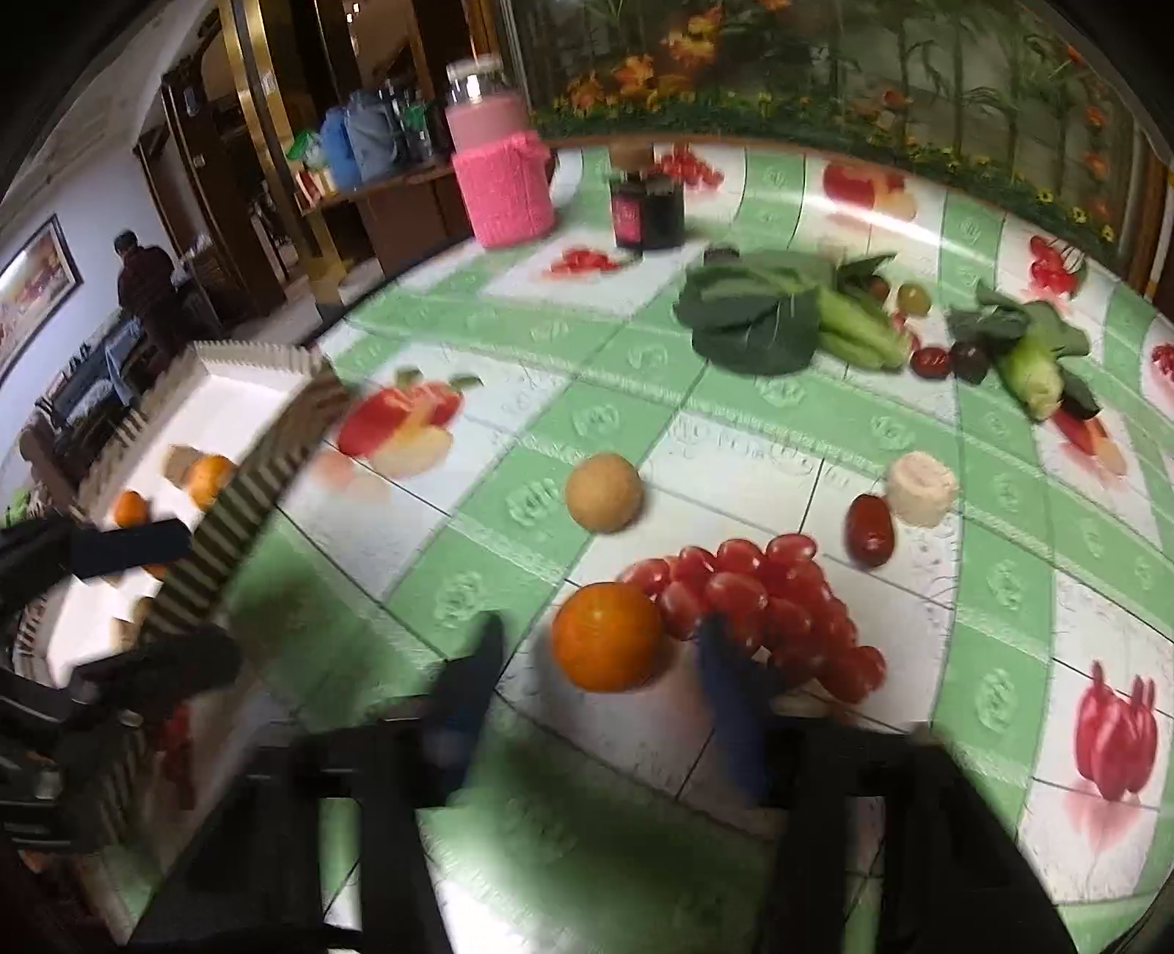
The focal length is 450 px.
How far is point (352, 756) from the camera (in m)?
0.063
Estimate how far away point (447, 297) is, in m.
0.306
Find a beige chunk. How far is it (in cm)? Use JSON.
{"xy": [921, 489], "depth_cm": 13.6}
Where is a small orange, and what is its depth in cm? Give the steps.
Pixel: (606, 635)
Edges: (555, 664), (662, 615)
Size in the image = √((662 - 555)² + (664 - 615)²) = 118 px
True size ≈ 3.2 cm
Distance from the camera = focal length × true size / size in the image = 450 × 3.2 / 118 = 12.2 cm
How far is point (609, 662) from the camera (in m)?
0.112
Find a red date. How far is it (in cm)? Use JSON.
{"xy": [868, 530], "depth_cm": 13.3}
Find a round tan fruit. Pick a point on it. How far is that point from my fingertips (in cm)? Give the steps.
Where the fingertips would meet: at (602, 629), depth ≈ 12.9 cm
Round tan fruit: at (604, 492), depth ≈ 14.9 cm
Forward = object depth - fingertip depth = 14.9 - 12.9 = 2.0 cm
Right of the fingertips ≈ 0.1 cm
Down from the fingertips ≈ -4.1 cm
Total distance = √(forward² + right² + down²) = √(2.0² + 0.1² + (-4.1)²) = 4.6 cm
